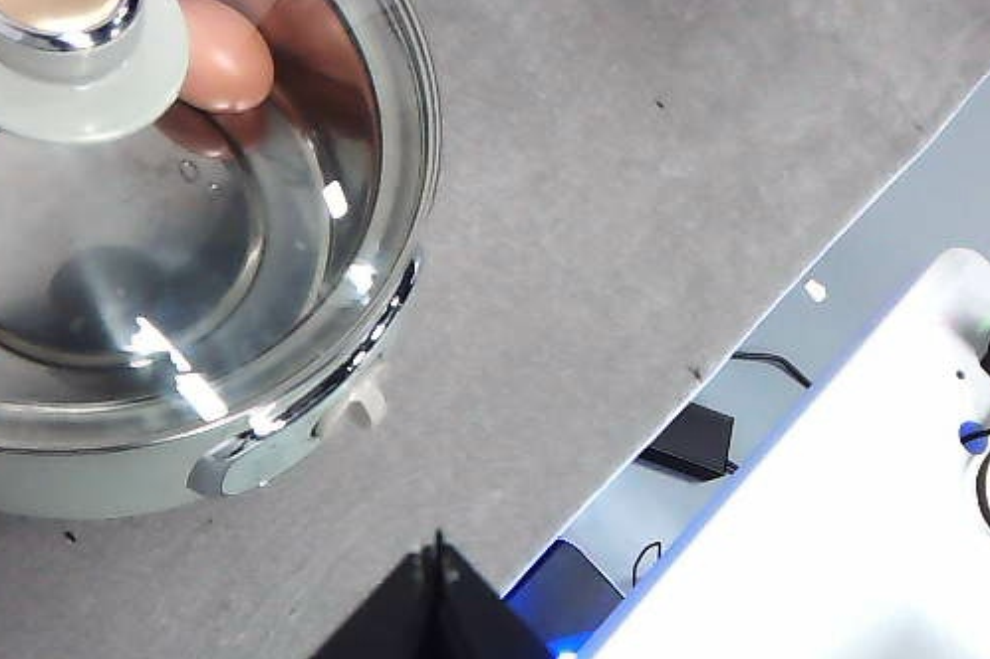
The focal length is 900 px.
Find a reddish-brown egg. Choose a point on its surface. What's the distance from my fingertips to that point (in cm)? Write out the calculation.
Where the fingertips would meet: at (432, 576), depth ≈ 13.3 cm
Reddish-brown egg: at (219, 54), depth ≈ 36.8 cm
Ahead = object depth - fingertip depth = 36.8 - 13.3 = 23.5 cm
Right of the fingertips ≈ -8.7 cm
Down from the fingertips ≈ -16.5 cm
Straight-line distance = √(ahead² + right² + down²) = √(23.5² + (-8.7)² + (-16.5)²) = 30.0 cm
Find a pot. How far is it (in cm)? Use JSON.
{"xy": [84, 451], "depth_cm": 26.5}
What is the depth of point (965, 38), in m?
0.612
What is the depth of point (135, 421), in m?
0.275
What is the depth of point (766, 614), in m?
0.459
